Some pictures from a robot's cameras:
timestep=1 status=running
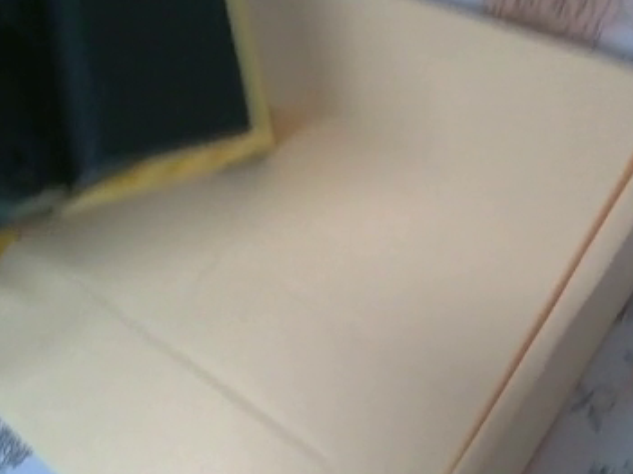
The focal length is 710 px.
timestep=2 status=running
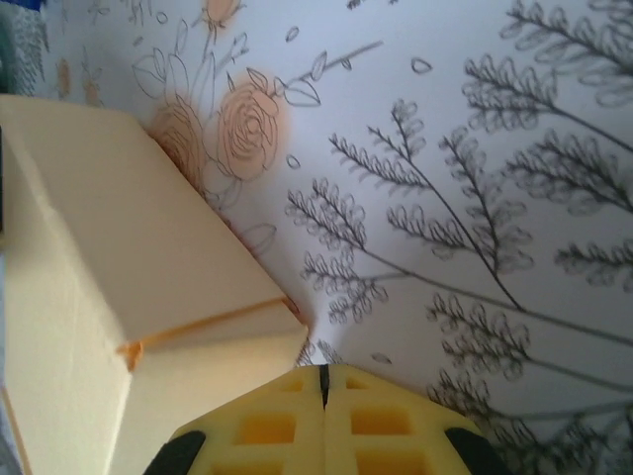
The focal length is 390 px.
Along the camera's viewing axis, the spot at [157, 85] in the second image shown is 13.6 cm out.
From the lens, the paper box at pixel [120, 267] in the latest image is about 8.3 cm away.
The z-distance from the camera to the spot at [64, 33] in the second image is 18.9 cm.
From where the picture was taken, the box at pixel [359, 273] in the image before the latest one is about 15.1 cm away.
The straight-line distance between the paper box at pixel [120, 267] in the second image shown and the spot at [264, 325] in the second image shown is 3.4 cm.
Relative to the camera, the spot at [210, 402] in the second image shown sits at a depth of 9.0 cm.
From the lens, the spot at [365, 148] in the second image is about 8.2 cm away.
